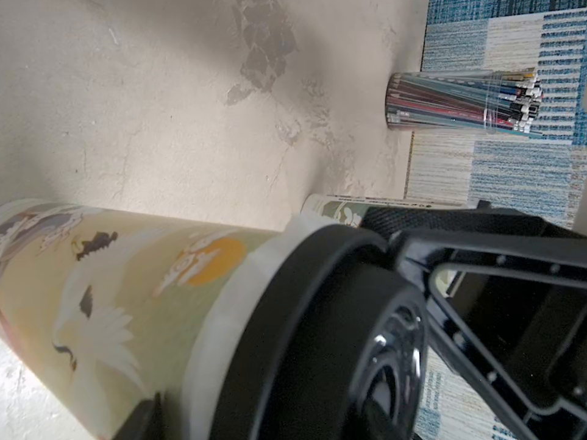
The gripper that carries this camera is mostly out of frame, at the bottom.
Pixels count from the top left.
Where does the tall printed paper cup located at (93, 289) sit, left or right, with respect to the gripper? left
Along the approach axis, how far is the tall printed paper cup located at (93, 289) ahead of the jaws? 2.8 cm
